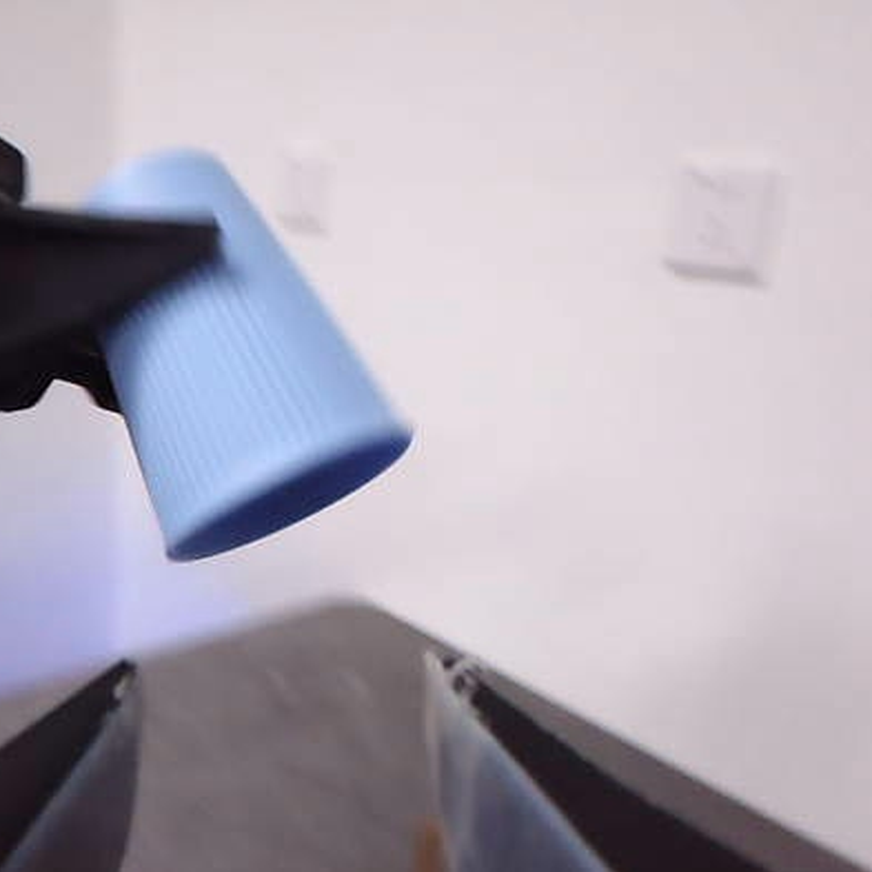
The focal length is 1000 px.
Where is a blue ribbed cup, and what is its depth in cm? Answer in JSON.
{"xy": [256, 416], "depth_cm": 24.1}
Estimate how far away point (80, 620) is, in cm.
157.3
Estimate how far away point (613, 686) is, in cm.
96.4
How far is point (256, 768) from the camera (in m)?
0.89
